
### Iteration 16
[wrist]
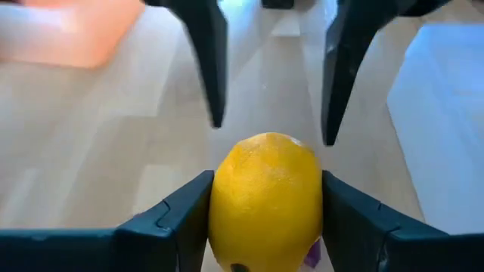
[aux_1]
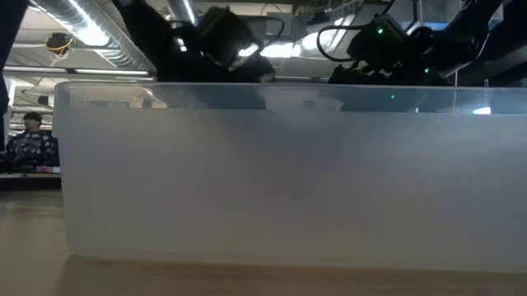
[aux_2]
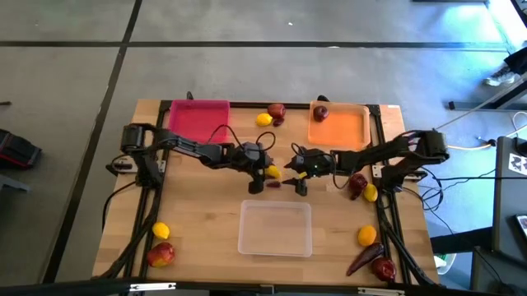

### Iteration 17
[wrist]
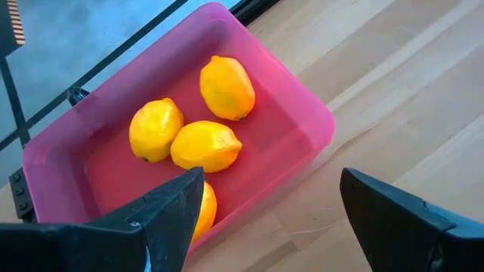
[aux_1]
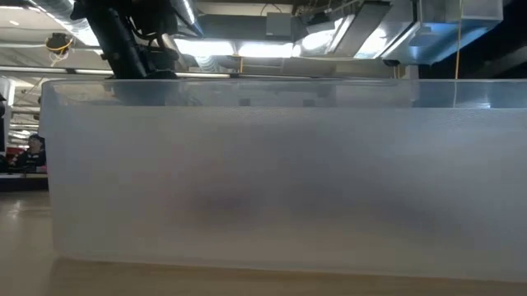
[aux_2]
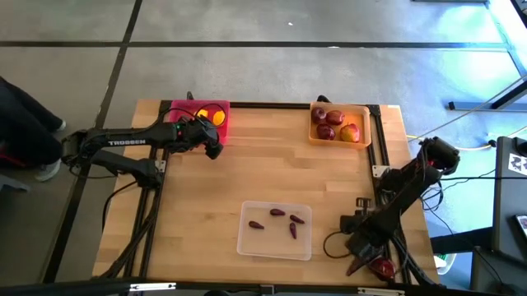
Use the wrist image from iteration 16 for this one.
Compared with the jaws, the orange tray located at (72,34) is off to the left.
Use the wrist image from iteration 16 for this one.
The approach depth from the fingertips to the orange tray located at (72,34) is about six inches.
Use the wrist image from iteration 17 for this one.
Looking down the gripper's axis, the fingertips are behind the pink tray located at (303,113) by six inches.
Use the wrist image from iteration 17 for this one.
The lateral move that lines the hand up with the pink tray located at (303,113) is two inches right.
